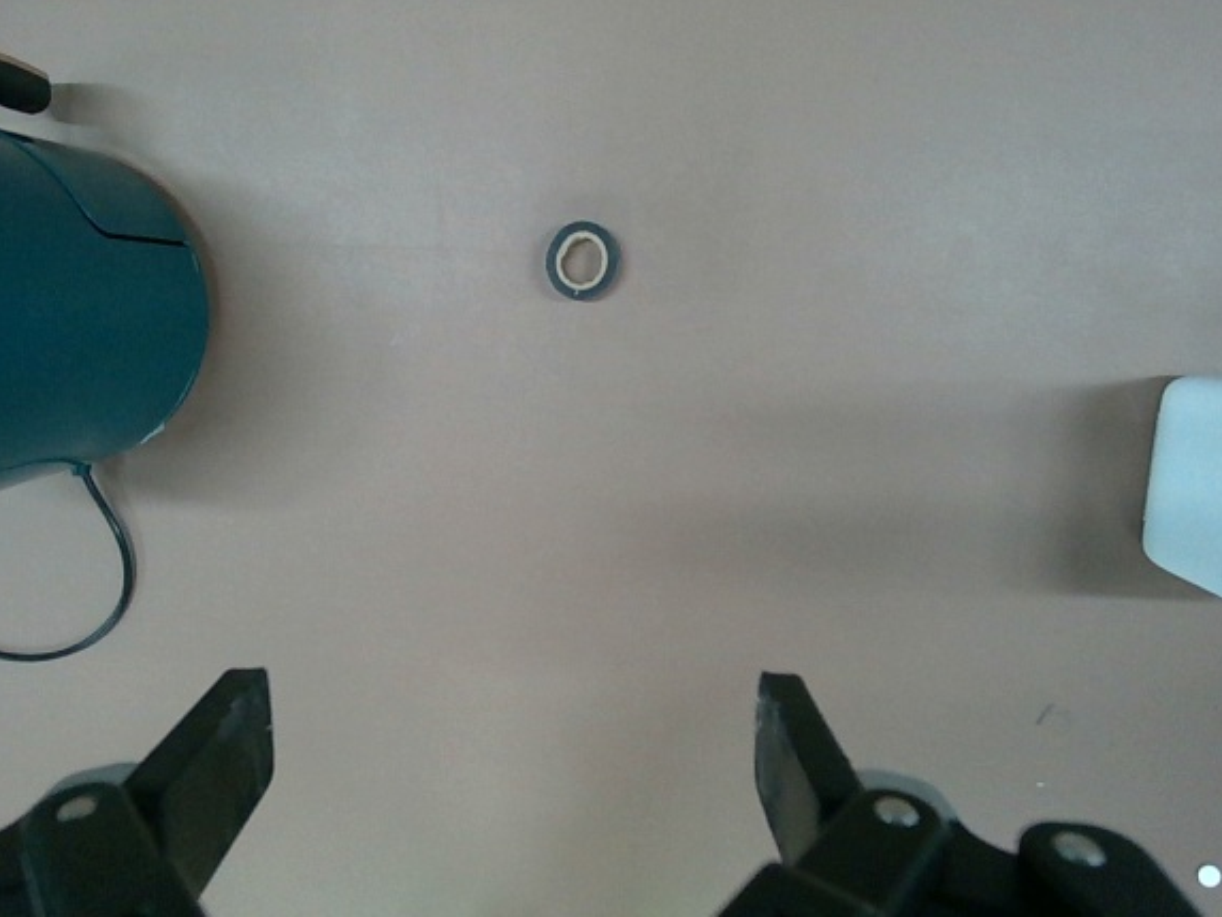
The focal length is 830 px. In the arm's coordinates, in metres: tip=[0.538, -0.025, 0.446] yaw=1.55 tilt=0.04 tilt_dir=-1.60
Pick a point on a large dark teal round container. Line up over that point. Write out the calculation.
Large dark teal round container: pixel (43, 303)
Going straight down, the gripper lands at: (575, 445)
Gap right in the picture: about -0.266 m
Gap up in the picture: about 0.101 m
Picture right, in the arm's axes = (cos(yaw), sin(yaw)) = (cos(1.55), sin(1.55)) = (0.021, 1.000)
Picture up, in the arm's axes = (-sin(yaw), cos(yaw)) = (-1.000, 0.021)
Move = gap right * picture right + gap up * picture up = -0.266 * (0.021, 1.000) + 0.101 * (-1.000, 0.021) = (-0.107, -0.264) m
New position = tip + move = (0.538, -0.025) + (-0.107, -0.264) = (0.431, -0.289) m
Distance to move = sqrt((-0.107)^2 + (-0.264)^2) = 0.285 m
Lined up before moving (within 0.02 m)? 0.285 >= 0.02, so no
